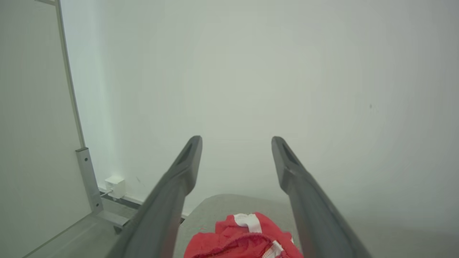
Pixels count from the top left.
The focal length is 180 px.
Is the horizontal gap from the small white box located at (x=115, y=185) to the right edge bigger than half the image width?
yes
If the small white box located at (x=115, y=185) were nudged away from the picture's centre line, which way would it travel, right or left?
left
